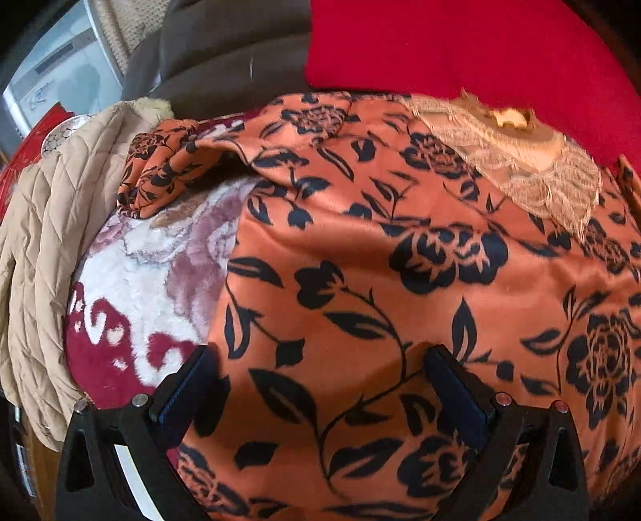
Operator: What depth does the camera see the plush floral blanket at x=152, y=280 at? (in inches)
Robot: 6.6 inches.
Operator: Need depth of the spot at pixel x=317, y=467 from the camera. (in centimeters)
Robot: 7.9 centimeters.
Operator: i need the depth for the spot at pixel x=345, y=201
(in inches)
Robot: 5.1 inches.
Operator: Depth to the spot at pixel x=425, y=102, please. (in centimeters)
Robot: 20.5 centimeters.
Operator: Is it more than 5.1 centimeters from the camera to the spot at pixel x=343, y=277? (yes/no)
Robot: Yes.
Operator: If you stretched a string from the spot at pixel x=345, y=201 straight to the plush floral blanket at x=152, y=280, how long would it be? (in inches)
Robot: 6.4 inches.
